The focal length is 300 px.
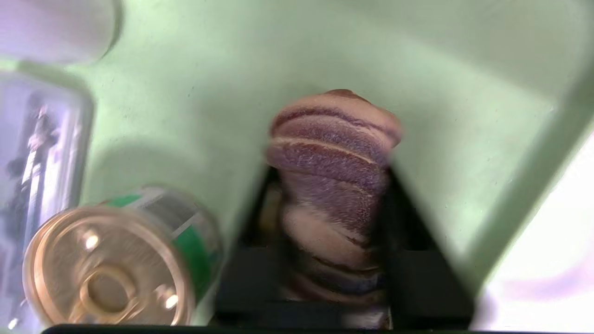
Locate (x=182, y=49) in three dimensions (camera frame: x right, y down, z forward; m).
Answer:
(-0.051, -0.053, 0.131)

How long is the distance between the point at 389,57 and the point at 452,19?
0.03m

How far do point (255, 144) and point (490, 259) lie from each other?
11.8 cm

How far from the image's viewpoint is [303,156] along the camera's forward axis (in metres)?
0.10

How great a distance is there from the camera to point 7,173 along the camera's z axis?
0.15 metres

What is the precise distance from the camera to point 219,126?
0.14 metres

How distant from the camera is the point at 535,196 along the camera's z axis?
0.426ft

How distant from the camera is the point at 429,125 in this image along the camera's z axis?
12.9 centimetres

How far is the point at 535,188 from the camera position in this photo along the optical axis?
0.13 m

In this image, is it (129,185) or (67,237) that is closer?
(67,237)

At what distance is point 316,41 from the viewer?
0.416 ft

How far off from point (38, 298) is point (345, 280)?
115 mm

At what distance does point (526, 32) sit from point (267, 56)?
0.10m

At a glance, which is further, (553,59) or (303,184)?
(553,59)

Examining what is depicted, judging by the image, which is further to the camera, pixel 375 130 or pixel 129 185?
pixel 129 185

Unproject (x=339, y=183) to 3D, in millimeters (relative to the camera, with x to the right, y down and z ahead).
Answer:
(13, 4, 98)

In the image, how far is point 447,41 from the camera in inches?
4.82

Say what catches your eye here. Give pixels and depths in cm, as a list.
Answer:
- can (116, 264): 10.9 cm
- roll (332, 185): 9.8 cm
